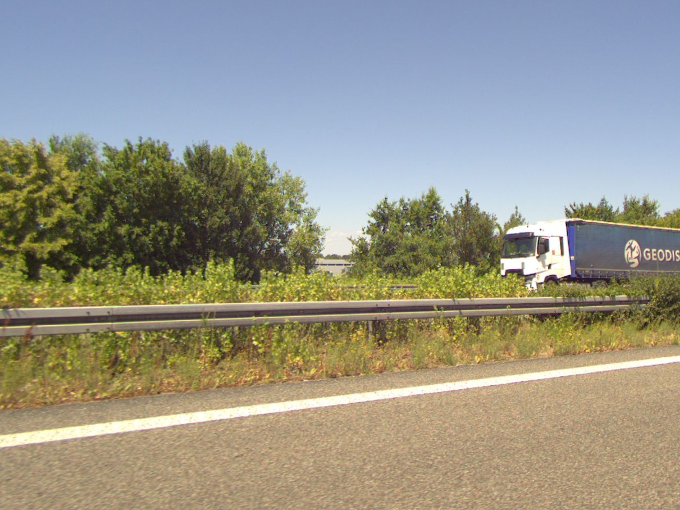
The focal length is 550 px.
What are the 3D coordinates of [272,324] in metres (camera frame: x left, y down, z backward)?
(0.93, 0.93, -7.80)

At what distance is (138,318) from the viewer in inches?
280

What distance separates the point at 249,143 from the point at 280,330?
29.9 meters

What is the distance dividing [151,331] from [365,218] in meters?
35.4

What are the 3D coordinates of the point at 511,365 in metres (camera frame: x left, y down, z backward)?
(-2.29, 1.41, -7.20)

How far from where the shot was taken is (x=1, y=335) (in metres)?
6.62

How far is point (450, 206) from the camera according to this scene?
4015cm

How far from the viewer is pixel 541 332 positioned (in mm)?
9922

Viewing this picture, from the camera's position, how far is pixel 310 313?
26.6ft

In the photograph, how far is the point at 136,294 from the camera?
744cm

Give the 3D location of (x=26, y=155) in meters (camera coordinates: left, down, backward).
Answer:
(15.27, -4.66, -28.14)

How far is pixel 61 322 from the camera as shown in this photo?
6.69m

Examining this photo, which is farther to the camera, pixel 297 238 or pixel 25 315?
pixel 297 238

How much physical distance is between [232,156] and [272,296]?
2713cm

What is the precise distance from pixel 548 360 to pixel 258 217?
29409 millimetres

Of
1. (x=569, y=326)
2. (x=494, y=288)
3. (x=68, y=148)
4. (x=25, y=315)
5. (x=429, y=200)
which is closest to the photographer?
(x=25, y=315)

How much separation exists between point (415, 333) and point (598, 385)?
288 cm

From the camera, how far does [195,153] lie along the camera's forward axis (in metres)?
30.9

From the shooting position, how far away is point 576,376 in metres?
6.65

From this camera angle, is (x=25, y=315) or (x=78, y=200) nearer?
(x=25, y=315)

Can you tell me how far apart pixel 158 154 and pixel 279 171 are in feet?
36.0

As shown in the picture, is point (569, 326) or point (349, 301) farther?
point (569, 326)

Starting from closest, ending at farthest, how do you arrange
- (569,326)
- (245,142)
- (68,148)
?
1. (569,326)
2. (68,148)
3. (245,142)
